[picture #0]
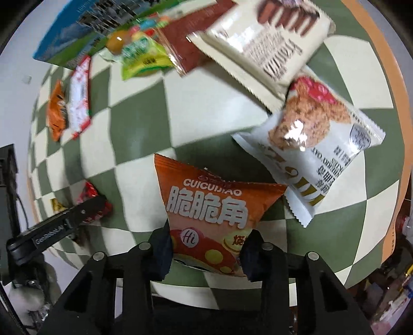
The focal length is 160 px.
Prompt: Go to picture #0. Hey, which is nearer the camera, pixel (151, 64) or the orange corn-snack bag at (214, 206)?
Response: orange corn-snack bag at (214, 206)

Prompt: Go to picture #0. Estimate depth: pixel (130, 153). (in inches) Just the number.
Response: 5.2

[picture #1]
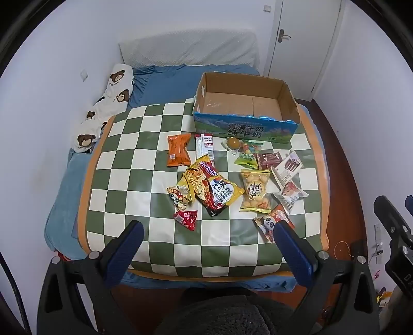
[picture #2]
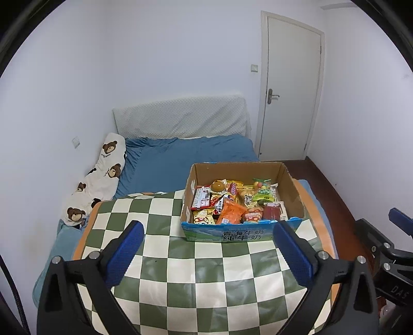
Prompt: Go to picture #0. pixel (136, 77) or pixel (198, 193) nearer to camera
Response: pixel (198, 193)

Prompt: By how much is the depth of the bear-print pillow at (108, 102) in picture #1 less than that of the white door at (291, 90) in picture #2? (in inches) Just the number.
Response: 16.9

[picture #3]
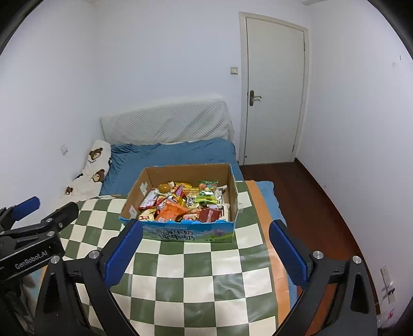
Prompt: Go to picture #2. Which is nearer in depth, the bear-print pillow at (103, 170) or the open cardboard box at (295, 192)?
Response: open cardboard box

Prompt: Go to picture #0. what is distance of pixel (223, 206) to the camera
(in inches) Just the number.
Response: 3.1

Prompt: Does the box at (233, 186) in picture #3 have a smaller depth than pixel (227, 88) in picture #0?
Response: no

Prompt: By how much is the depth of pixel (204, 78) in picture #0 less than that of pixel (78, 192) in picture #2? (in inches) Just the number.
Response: 31.0

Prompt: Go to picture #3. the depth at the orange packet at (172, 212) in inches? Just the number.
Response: 18.3

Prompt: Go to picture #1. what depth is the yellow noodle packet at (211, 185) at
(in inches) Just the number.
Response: 18.4

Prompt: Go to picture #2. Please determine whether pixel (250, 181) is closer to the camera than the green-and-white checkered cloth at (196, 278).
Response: no

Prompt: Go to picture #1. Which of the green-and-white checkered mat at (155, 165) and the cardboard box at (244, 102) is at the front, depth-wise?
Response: green-and-white checkered mat

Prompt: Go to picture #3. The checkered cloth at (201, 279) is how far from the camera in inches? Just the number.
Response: 13.7

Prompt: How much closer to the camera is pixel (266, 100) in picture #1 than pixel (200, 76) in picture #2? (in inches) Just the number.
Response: 30.8

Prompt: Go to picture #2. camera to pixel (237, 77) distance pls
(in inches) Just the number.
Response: 55.6

